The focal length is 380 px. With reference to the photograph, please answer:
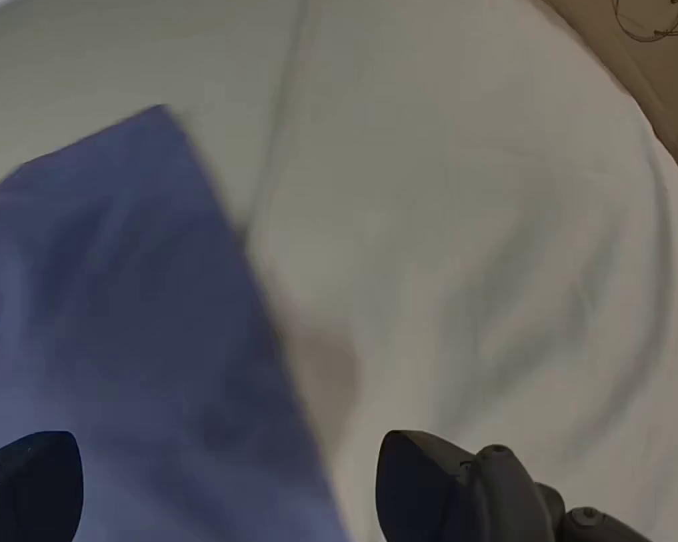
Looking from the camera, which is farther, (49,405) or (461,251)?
(461,251)

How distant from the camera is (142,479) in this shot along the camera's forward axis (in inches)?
4.89

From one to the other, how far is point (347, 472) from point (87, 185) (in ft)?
0.687

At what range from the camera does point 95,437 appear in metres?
0.128

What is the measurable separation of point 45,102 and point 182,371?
0.883 feet

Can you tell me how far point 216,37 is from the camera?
0.271 m

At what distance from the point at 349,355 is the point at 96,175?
0.592ft

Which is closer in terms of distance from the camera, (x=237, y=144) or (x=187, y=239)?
(x=187, y=239)

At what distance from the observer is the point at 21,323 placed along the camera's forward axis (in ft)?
0.477

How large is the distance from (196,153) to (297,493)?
0.612 feet

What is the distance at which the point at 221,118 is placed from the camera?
22.0cm

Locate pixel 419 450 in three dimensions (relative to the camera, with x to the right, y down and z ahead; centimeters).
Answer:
(2.3, 4.5, 9.1)

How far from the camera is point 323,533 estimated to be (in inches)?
4.90

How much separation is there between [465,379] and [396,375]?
32 millimetres

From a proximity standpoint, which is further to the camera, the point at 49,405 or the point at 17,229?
the point at 17,229

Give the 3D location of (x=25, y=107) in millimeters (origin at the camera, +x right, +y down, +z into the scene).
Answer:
(-258, -148, 226)

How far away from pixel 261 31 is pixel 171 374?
28.1 centimetres

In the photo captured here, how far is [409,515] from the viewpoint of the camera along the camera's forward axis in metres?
0.084

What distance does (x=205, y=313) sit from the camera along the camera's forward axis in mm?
160

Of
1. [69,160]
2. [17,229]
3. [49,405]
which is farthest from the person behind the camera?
[69,160]

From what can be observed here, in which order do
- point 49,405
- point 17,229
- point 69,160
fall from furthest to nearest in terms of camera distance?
point 69,160, point 17,229, point 49,405

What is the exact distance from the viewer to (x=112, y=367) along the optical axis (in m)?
0.143

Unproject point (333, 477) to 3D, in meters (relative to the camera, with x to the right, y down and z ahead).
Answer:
(0.002, 0.080, 0.135)
